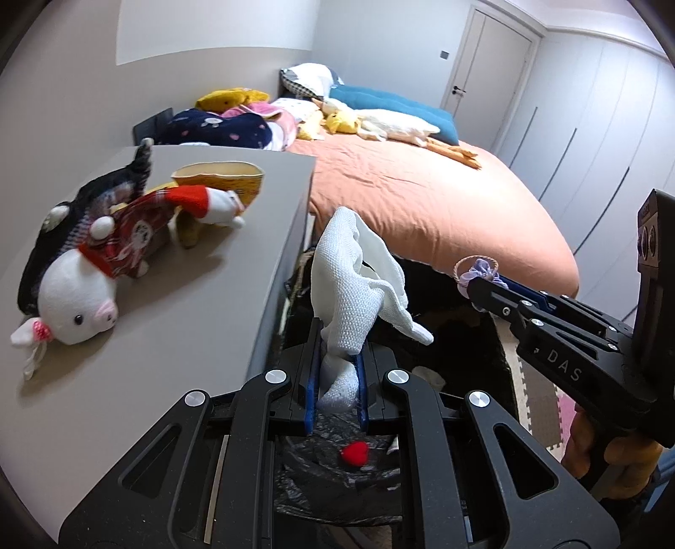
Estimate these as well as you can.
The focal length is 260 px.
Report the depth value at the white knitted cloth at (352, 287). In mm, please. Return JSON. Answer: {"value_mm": 102}
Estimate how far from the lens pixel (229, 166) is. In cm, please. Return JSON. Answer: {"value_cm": 25.8}
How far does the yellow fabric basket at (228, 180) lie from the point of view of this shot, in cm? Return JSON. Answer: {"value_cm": 24.5}
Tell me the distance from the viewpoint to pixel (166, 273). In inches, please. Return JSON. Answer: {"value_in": 9.2}
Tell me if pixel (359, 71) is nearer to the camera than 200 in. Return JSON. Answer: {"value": true}
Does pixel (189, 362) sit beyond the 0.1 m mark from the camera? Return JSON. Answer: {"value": true}
